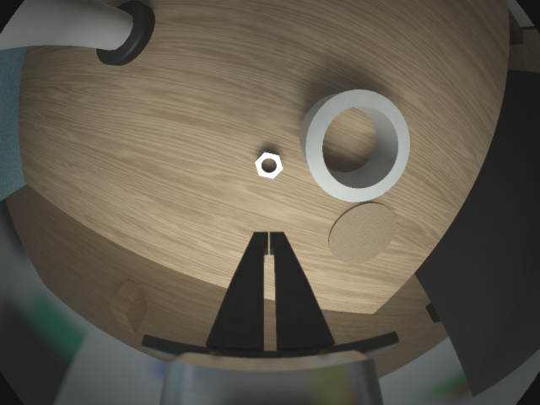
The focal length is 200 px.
Question: Let me know the depth of the spot at pixel x=112, y=215. Report lengths in m. Return JSON.
Answer: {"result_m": 0.260}

Question: Looking at this photo, what's the depth of the coaster at x=362, y=232? Report lengths in m. Return JSON.
Answer: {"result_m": 0.248}

Question: What's the camera depth reading for the nut at x=269, y=171? Report lengths in m. Return JSON.
Answer: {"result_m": 0.211}

Question: depth from camera for the spot at pixel x=117, y=116
Report lengths in m. Return JSON.
Answer: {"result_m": 0.189}

Question: Give me the depth of the spot at pixel x=337, y=63. Report lengths in m. Return JSON.
Answer: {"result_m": 0.162}

Question: the camera and the spot at pixel x=364, y=284 less than 0.2 m apart? Return JSON.
Answer: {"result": false}

Question: How far is the spot at pixel x=363, y=51 from me, looking through this camera? Report lengths in m. Return JSON.
Answer: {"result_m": 0.151}

Question: What is the distance between the coaster at x=362, y=232 and the nut at x=269, y=171, measured point to point? Report lengths in m. Return JSON.
Answer: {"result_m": 0.151}

